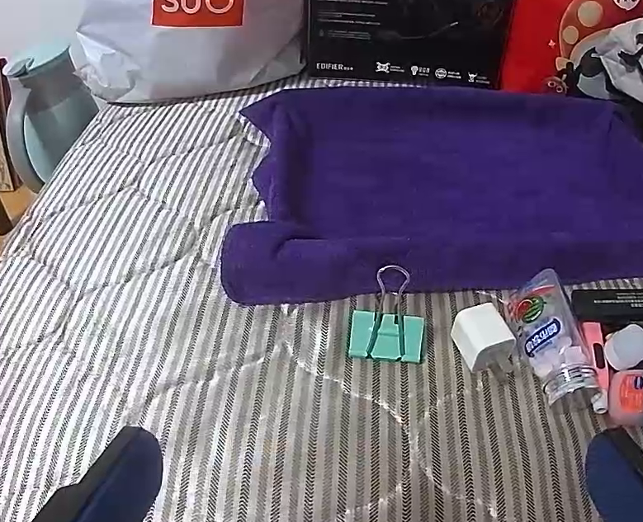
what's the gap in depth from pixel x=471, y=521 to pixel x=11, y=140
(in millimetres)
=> approx. 256mm
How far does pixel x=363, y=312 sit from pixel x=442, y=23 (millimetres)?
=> approx. 348mm
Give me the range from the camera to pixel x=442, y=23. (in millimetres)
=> approx. 474mm
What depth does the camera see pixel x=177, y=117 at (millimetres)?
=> approx. 490mm
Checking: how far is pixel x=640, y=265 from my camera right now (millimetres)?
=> approx. 316mm
